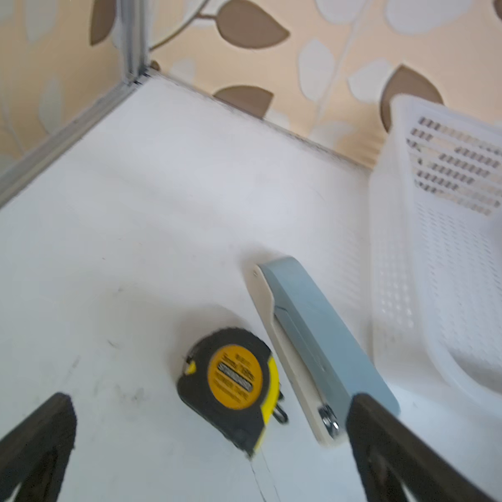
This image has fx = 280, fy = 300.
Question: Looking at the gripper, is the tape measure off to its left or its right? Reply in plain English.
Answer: Right, that's it.

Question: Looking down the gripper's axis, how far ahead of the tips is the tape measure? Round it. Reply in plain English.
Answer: The tape measure: 0.08 meters.

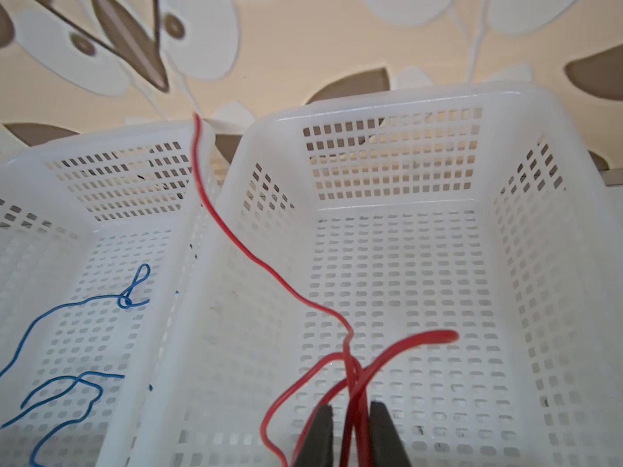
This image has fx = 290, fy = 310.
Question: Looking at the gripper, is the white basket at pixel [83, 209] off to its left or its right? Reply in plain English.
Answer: Left, that's it.

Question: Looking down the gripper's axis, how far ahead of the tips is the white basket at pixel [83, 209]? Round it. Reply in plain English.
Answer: The white basket at pixel [83, 209]: 0.29 meters.

